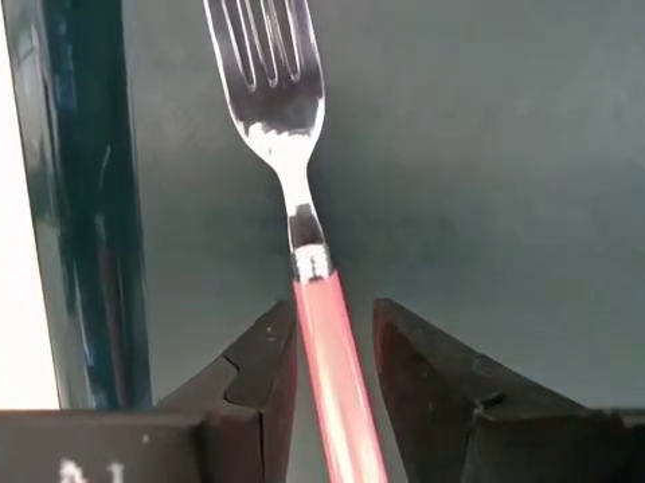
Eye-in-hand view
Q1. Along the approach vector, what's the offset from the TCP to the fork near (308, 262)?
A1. about 2.3 centimeters

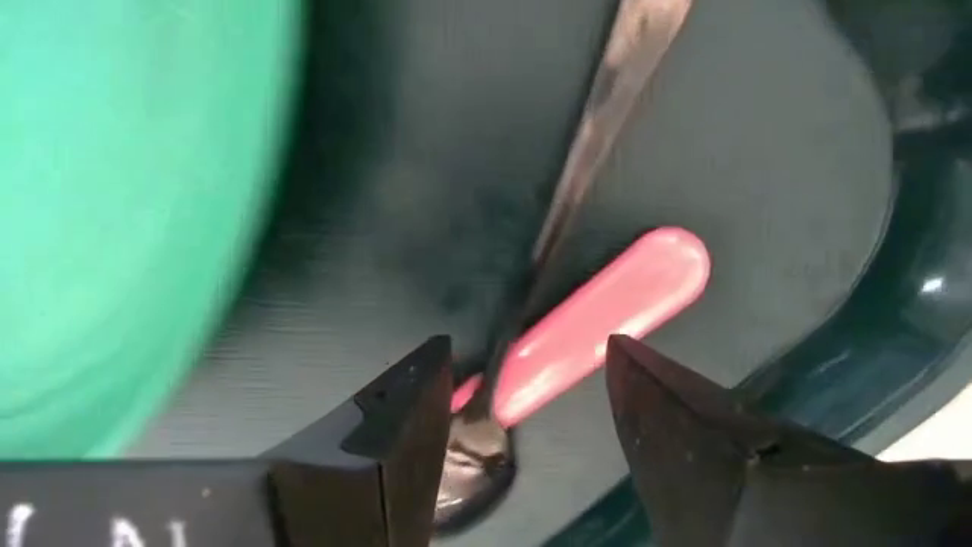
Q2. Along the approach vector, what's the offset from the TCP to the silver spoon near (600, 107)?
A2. about 2.8 centimeters

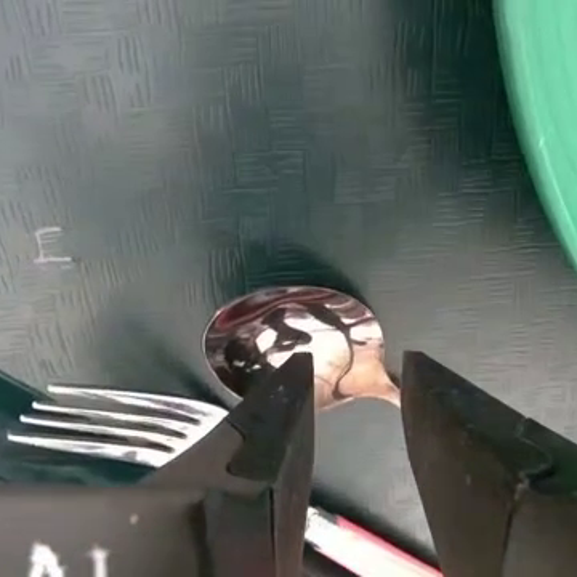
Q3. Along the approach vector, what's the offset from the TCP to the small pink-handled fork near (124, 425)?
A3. about 2.9 centimeters

